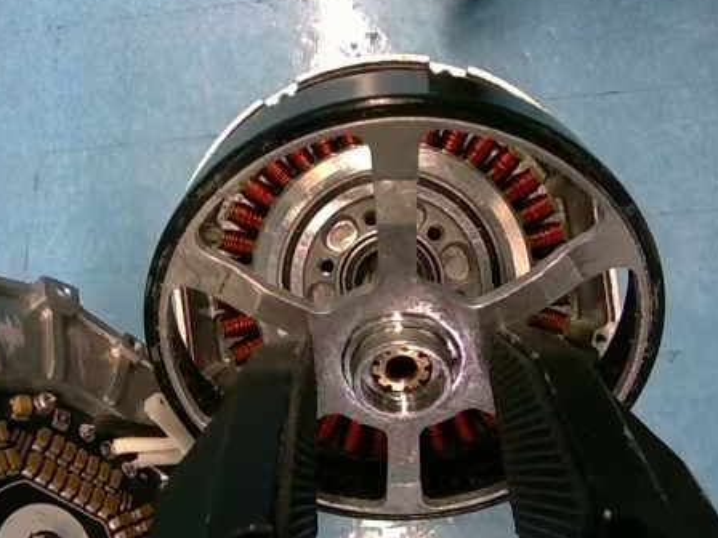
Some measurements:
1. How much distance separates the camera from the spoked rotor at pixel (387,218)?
About 8.9 centimetres from the camera.
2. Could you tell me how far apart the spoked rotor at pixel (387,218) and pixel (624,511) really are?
Roughly 4.6 centimetres in a straight line.
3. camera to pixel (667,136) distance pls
Its depth is about 16.4 centimetres.
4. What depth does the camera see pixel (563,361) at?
About 7.9 centimetres.
